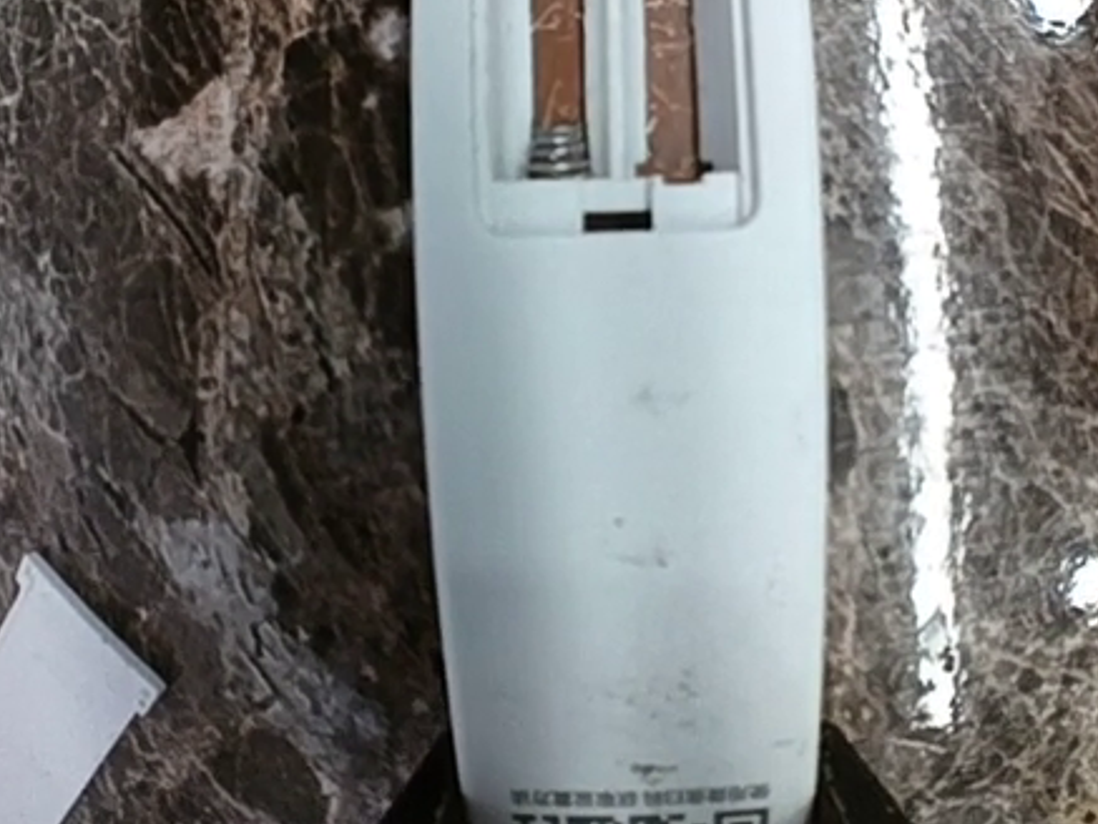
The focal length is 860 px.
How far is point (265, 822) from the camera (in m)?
0.099
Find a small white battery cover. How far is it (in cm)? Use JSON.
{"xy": [41, 714], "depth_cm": 9.8}
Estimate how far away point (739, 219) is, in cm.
7.3
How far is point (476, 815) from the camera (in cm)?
7.5
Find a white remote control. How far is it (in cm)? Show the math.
Pixel: (619, 458)
Opposite edges: (418, 310), (825, 302)
Size in the image = √((825 - 418)² + (310 - 302)²) = 407 px
Actual size ≈ 3.5 cm
Distance = focal length · actual size / size in the image = 860 · 3.5 / 407 = 7.4 cm
